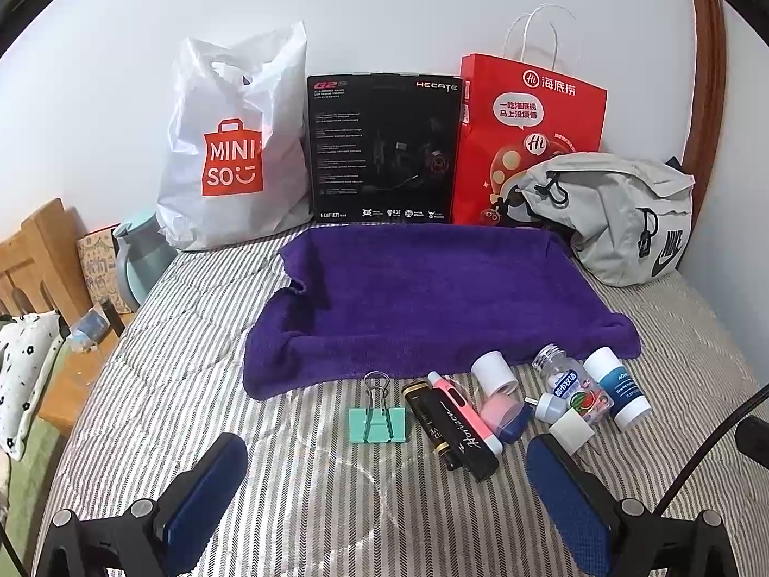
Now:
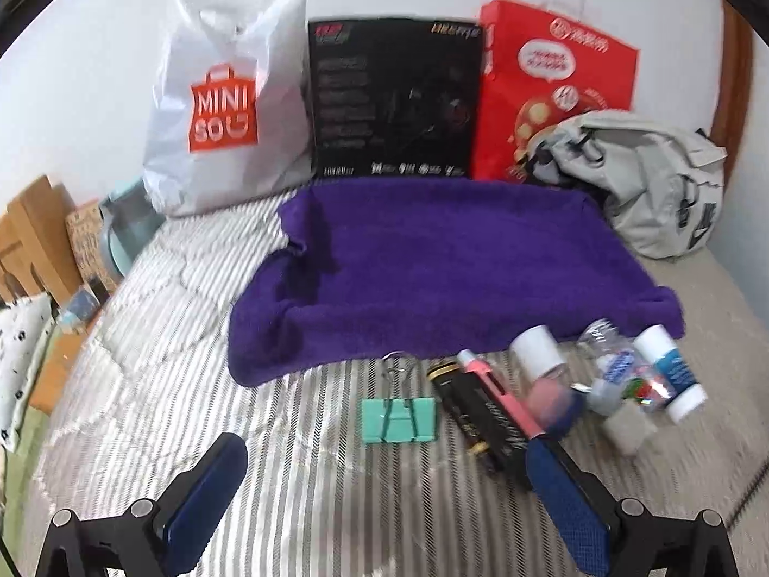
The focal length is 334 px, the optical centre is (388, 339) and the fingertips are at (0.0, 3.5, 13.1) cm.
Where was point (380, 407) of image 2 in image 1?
[363, 414]
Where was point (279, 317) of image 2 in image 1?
[284, 345]
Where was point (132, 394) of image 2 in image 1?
[156, 405]
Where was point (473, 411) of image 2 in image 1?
[437, 418]
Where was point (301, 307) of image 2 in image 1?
[302, 337]
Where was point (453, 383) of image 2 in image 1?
[422, 397]
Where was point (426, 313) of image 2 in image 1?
[405, 341]
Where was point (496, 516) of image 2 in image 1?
[455, 501]
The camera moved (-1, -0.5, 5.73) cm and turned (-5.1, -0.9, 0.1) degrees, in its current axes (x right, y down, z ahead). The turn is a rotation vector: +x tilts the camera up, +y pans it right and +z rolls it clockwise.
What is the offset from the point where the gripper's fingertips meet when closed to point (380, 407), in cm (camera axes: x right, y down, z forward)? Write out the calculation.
Match in image 1: (363, 414)
Lens distortion: too large to triangulate
Depth ≈ 19.2 cm
Right of the camera = (x - centre x) * depth / focal length = (380 - 388) * 19.2 / 334 = -0.5 cm
Down from the camera = (y - centre y) * depth / focal length = (407 - 339) * 19.2 / 334 = 3.9 cm
From the fingertips = (right, down, depth) - fingertips = (-0.5, 3.9, 19.2) - (0.0, 3.5, 13.1) = (-0.5, 0.4, 6.1) cm
Between the fingers? no
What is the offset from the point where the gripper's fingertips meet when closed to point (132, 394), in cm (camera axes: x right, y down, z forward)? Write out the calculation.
Match in image 1: (156, 405)
Lens distortion: too large to triangulate
Depth ≈ 20.9 cm
Right of the camera ≈ -20.8 cm
Down from the camera ≈ 4.5 cm
From the fingertips = (right, down, depth) - fingertips = (-20.8, 4.5, 20.9) - (0.0, 3.5, 13.1) = (-20.8, 1.0, 7.8) cm
Between the fingers? no
